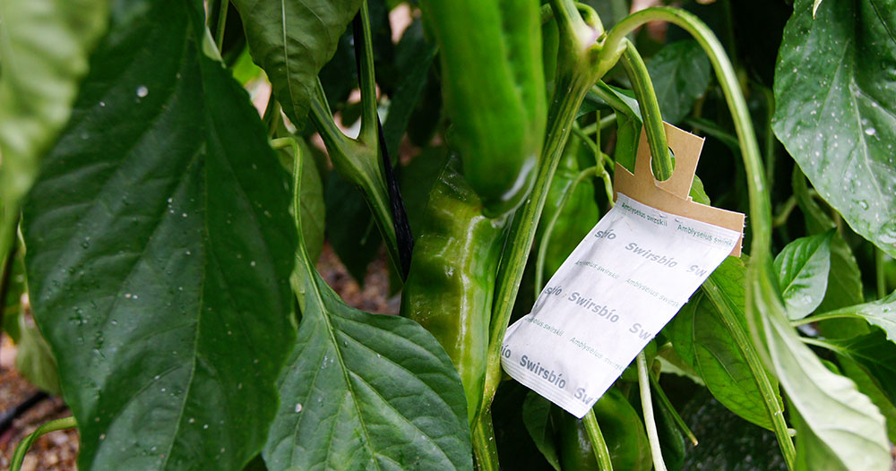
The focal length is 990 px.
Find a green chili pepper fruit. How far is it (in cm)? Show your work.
Position in the image: (455, 278)
Opposite edges: (450, 159), (471, 421)
Span in the image = √((471 − 450)² + (421 − 159)²) = 263 px
Actual span ≈ 9.4 cm
Depth = focal length × actual span / span in the image = 990 × 9.4 / 263 = 35.4 cm
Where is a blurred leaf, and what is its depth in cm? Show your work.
Position in the image: (804, 273)
Opposite edges: (794, 318), (813, 235)
Span in the image = √((813 − 794)² + (318 − 235)²) = 85 px
Actual span ≈ 3.7 cm
Depth = focal length × actual span / span in the image = 990 × 3.7 / 85 = 43.1 cm
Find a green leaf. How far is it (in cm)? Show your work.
Position in the image: (723, 346)
Opposite edges: (710, 275), (752, 422)
Span in the image = √((752 − 710)² + (422 − 275)²) = 153 px
Actual span ≈ 6.2 cm
Depth = focal length × actual span / span in the image = 990 × 6.2 / 153 = 40.1 cm
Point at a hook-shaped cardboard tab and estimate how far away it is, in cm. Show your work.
Position in the image: (674, 184)
Opposite edges: (638, 156), (742, 235)
Span in the image = √((742 − 638)² + (235 − 156)²) = 131 px
Actual span ≈ 4.6 cm
Depth = focal length × actual span / span in the image = 990 × 4.6 / 131 = 34.8 cm
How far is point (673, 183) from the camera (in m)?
0.349
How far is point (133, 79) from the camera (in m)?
0.296
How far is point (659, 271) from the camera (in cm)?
35.0
